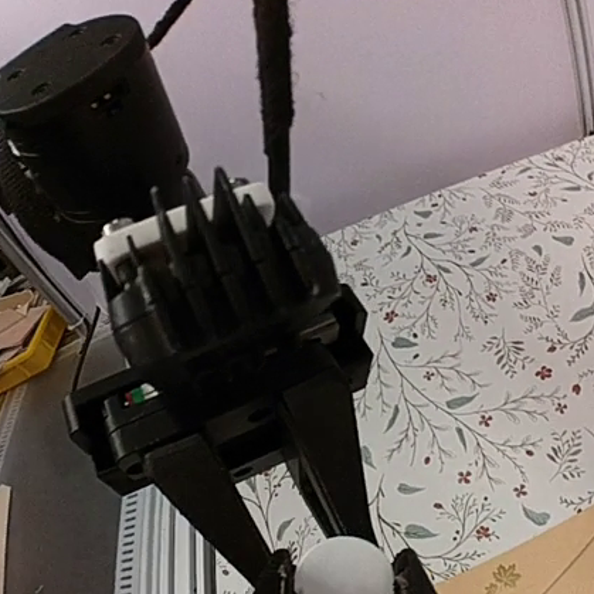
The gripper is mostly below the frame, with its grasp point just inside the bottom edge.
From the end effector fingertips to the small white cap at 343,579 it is 0.006 m.
